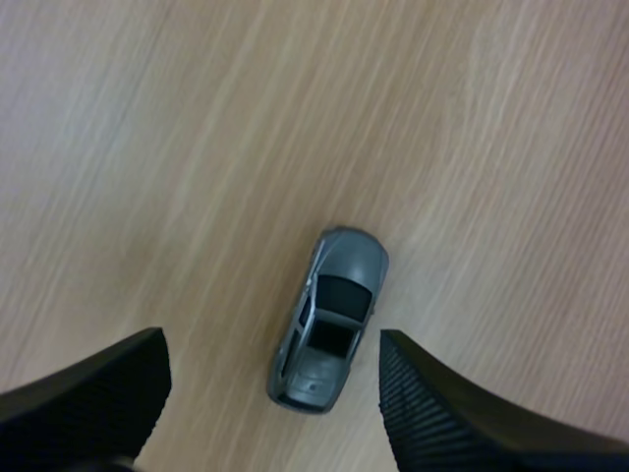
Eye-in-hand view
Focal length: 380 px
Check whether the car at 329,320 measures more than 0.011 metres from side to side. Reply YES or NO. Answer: YES
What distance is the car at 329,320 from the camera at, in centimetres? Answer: 13.2 centimetres or so.
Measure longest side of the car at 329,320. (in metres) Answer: My estimate is 0.068 metres.
